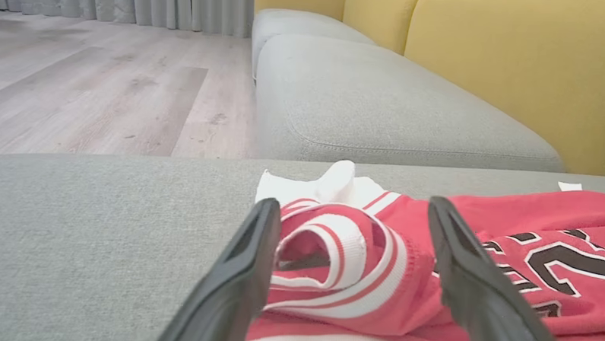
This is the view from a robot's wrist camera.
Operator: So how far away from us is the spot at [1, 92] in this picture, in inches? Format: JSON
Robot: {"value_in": 62.0}
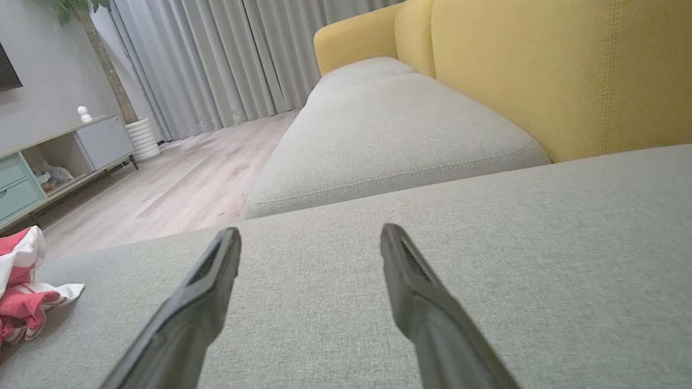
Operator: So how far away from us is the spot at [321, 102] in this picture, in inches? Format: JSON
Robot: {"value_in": 52.2}
